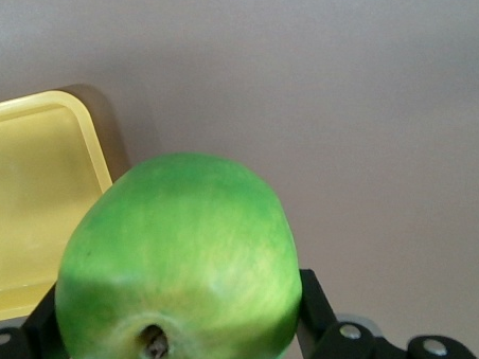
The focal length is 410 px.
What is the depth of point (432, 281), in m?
0.52
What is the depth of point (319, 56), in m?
0.44
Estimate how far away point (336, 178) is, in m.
0.48
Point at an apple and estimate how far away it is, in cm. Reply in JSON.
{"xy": [178, 291], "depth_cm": 10.6}
